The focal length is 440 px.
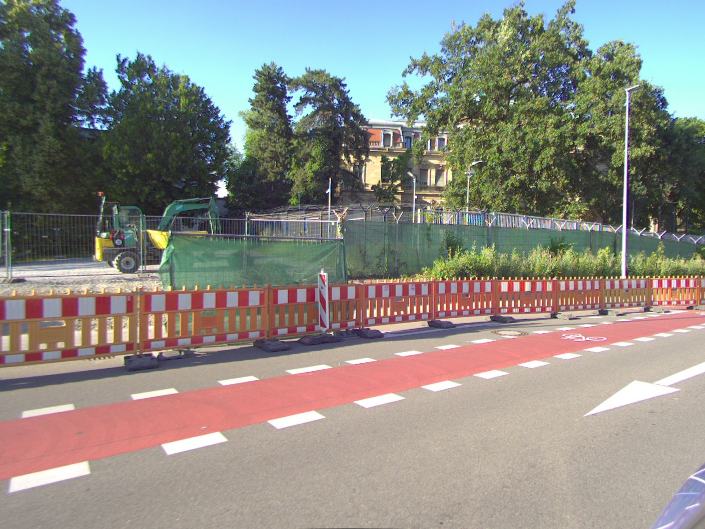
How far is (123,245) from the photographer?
1604cm

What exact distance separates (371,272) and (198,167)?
58.1 ft

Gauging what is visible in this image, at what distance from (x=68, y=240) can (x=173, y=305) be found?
2636 centimetres

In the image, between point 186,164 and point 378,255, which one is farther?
point 186,164

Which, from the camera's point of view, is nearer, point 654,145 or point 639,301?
point 639,301

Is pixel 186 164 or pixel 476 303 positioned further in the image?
pixel 186 164

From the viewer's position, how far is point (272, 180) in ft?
155

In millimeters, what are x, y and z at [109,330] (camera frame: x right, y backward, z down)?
(-4728, -8545, 1239)

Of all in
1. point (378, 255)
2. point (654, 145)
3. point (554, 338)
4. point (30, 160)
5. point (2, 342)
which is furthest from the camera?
point (654, 145)

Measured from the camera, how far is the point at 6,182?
1096 inches

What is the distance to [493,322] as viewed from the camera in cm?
1075

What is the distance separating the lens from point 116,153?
2545cm

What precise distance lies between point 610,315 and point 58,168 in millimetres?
29991

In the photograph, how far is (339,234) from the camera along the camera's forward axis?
49.5ft

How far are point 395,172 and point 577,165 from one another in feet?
87.9

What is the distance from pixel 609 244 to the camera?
23578mm

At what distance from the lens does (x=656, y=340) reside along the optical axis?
838cm

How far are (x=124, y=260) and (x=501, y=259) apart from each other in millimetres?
13899

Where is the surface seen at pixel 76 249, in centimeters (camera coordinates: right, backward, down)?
(-1734, -2757, -91)

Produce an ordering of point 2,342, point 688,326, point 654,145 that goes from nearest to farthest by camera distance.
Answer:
point 2,342 < point 688,326 < point 654,145

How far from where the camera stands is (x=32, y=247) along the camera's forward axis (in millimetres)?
27448

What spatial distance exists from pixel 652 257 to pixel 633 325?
14602 mm

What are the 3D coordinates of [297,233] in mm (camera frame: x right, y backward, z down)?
(-2921, -23395, -1576)
